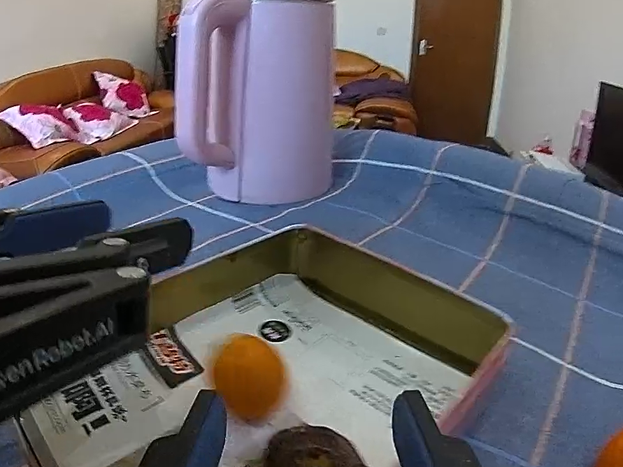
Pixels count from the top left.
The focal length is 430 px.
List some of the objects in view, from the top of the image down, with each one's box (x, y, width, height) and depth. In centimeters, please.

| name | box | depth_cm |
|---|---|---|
| brown leather sofa | [334, 49, 83, 86] | 304.3 |
| pink floral pillow | [92, 71, 63, 47] | 256.9 |
| pink floral pillow | [64, 101, 73, 44] | 212.3 |
| orange fruit | [210, 334, 77, 88] | 17.5 |

